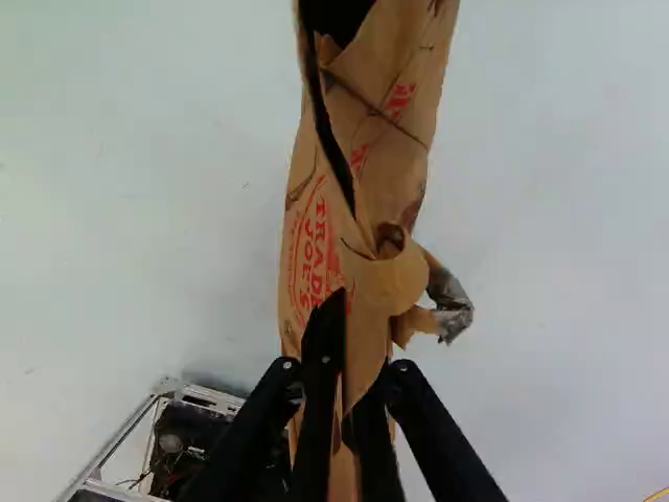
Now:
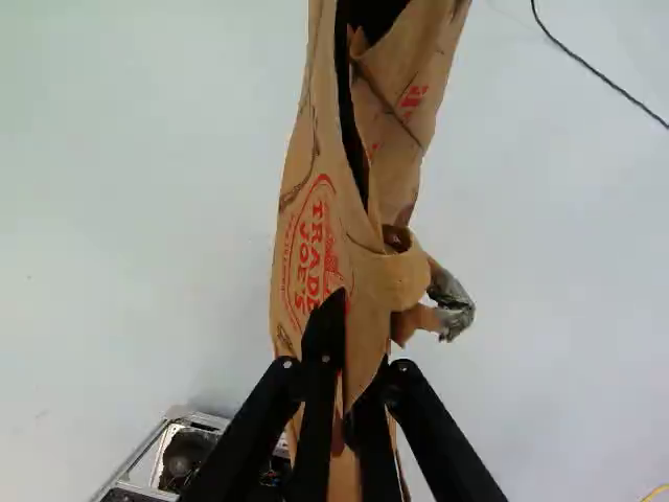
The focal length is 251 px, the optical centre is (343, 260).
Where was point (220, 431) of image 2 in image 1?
[215, 407]
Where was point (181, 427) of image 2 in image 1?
[172, 400]
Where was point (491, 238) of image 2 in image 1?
[569, 200]
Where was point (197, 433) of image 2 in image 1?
[189, 408]
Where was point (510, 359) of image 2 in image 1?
[556, 349]
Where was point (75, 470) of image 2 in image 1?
[75, 424]
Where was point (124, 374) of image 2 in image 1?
[111, 337]
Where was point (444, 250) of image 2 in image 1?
[502, 212]
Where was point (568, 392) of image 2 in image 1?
[612, 388]
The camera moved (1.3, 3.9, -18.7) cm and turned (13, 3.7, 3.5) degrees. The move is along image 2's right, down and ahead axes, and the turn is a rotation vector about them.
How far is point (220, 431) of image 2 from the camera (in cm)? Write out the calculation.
In image 1: (215, 407)
Lens distortion: small
With the camera's turn undone = (215, 407) rotated by (-13, -3.7, -3.5) degrees = (179, 516)
Parallax in y = 516 - 431 = 85 px
Pixels from centre = 516 - 260 = 256 px
Depth = (focal length · move down - pixels from centre · move ahead) / parallax = (251 · 3.9 - 256 · (-18.7)) / 85 = (978.9 - (-4787.2)) / 85 = 5766.1 / 85 = 67.8 cm
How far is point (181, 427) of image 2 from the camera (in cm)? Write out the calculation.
In image 1: (172, 400)
Lens distortion: small
With the camera's turn undone = (172, 400) rotated by (-13, -3.7, -3.5) degrees = (124, 513)
Parallax in y = 513 - 427 = 86 px
Pixels from centre = 513 - 260 = 253 px
Depth = (focal length · move down - pixels from centre · move ahead) / parallax = (251 · 3.9 - 253 · (-18.7)) / 86 = (978.9 - (-4731.1)) / 86 = 5710 / 86 = 66.4 cm
